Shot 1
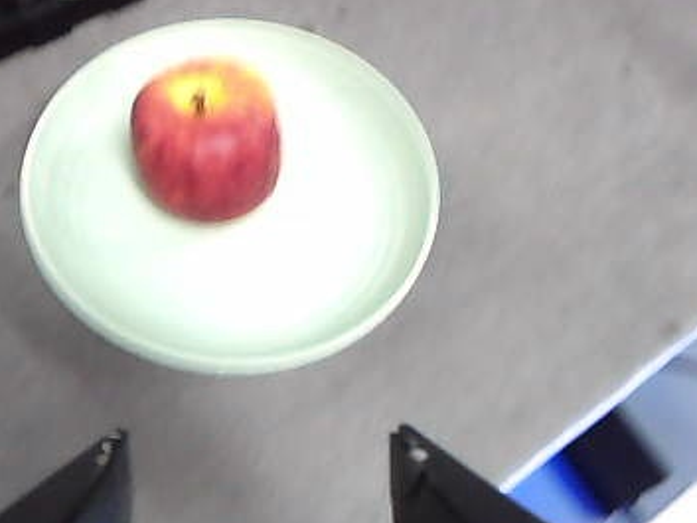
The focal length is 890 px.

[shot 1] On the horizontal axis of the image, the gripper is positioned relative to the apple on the right.
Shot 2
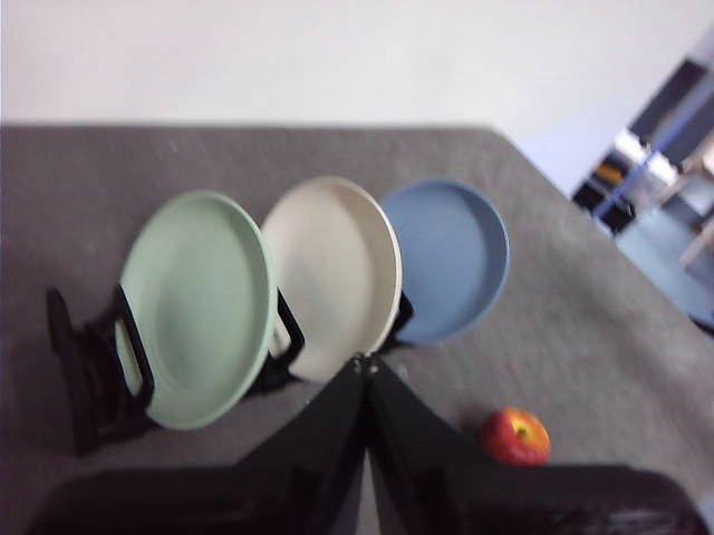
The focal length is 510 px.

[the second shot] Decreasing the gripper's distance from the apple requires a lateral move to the right.
